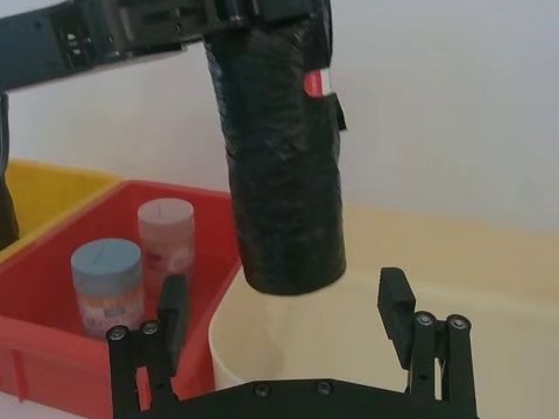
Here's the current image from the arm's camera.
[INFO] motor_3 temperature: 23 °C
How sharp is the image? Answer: Rather soft and slightly blurry.
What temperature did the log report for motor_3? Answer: The log reported 23 °C for motor_3.
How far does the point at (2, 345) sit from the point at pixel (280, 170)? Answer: 211 mm
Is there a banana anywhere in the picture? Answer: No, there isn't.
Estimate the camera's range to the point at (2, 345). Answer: 272 mm
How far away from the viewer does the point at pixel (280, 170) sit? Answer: 186 mm
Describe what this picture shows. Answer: Black gripper jaws are in front of a red bin holding two small lidded jars, a yellow bin and a cream tub, with a black-wrapped cylinder hanging from a robot arm above.
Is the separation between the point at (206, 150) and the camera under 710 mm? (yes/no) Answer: Yes
